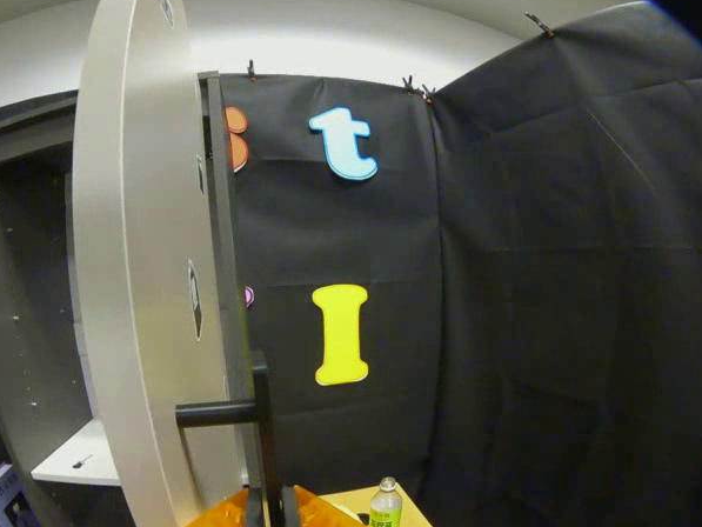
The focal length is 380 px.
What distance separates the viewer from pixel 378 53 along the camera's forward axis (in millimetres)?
1129

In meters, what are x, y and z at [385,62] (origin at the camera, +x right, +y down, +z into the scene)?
(0.155, -0.772, 1.127)

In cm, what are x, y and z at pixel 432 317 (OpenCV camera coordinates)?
(22.8, 16.1, 104.5)

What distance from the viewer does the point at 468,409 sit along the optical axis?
0.976m

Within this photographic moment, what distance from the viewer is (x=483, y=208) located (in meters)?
0.971

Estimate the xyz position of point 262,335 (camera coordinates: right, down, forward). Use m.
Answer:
(-0.211, 0.199, 0.897)

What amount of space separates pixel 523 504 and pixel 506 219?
0.801 m

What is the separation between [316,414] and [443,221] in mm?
710

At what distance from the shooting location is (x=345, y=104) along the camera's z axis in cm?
103.5

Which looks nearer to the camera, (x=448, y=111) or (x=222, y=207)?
(x=222, y=207)

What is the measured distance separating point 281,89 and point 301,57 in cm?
20.0

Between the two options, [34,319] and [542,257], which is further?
[542,257]

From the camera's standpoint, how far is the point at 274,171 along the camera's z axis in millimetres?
946

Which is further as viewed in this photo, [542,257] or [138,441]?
[542,257]

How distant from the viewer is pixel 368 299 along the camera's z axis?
994 mm

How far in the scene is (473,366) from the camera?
98.5 cm

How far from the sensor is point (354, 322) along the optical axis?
38.45 inches

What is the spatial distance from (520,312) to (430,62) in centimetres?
100.0

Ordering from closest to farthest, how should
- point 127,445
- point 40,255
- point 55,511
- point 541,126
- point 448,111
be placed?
point 127,445, point 55,511, point 40,255, point 541,126, point 448,111

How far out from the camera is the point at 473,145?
38.72 inches

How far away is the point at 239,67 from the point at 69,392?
105.4 cm

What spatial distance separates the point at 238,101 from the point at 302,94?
7.16 inches

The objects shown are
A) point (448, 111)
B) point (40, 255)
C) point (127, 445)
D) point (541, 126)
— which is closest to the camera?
point (127, 445)
